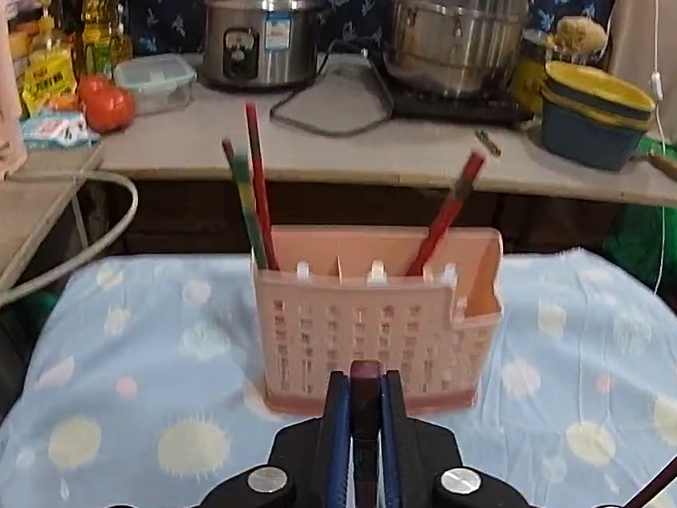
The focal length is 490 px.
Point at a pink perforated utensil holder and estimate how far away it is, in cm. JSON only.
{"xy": [376, 326], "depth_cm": 34.3}
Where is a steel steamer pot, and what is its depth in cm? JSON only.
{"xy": [464, 11], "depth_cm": 76.0}
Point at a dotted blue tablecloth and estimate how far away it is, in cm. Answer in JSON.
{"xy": [619, 378], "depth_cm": 43.6}
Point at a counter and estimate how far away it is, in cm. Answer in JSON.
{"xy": [364, 147], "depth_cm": 76.9}
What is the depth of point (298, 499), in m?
0.078
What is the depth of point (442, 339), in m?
0.359
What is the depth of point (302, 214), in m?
0.843
